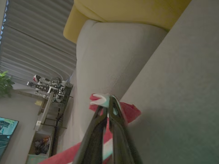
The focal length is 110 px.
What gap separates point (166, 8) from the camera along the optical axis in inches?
11.88

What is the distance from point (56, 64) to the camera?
334.3 cm

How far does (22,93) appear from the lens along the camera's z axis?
2922mm

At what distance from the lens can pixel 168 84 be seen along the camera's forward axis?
197mm

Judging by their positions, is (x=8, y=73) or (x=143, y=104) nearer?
(x=143, y=104)

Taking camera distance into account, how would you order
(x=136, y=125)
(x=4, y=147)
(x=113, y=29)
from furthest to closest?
(x=4, y=147) → (x=113, y=29) → (x=136, y=125)

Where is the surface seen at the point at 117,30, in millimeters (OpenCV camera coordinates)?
(45, -279, 610)

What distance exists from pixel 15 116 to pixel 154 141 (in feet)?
10.41

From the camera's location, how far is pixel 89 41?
104.3 cm

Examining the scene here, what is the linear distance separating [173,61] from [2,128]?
3.02m

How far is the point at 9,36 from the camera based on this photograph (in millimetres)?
2742

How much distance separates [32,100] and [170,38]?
3556mm

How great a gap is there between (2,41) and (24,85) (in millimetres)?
1280

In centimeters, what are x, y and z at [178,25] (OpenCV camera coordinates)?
(14.3, -11.7, 23.6)

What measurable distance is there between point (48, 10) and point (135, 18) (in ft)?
10.47

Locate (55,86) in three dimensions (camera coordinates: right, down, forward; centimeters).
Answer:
(-126.7, 12.4, 263.9)

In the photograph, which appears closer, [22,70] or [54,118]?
[54,118]

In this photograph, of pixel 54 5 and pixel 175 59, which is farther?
pixel 54 5

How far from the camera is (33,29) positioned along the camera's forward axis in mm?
2803

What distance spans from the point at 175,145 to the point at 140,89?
128 mm

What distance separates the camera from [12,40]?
2.79m

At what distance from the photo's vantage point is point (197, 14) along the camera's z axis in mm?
204

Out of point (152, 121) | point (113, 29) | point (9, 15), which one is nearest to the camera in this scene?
point (152, 121)
